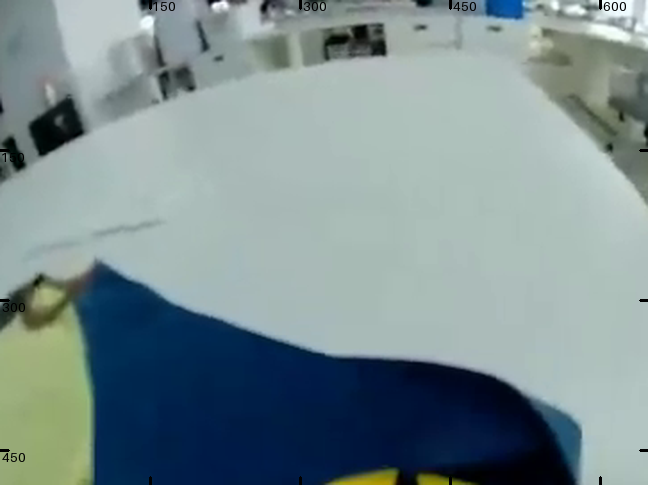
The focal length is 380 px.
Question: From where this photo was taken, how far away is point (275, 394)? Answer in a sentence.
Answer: It's roughly 17.8 cm from the lens.

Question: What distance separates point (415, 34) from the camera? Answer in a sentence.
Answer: That's 183.1 cm.

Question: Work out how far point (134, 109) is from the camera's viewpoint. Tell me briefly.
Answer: Roughly 261.6 cm from the viewpoint.

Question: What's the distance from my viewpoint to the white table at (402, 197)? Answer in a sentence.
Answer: The camera is 30.0 cm from the white table at (402, 197).

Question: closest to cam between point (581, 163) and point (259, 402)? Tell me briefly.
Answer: Point (259, 402), I think.

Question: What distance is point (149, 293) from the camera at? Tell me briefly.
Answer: Looks like 26.6 cm.

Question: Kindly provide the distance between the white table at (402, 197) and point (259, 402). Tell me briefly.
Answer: Around 19.6 cm, point to point.

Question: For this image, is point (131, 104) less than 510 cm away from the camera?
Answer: yes

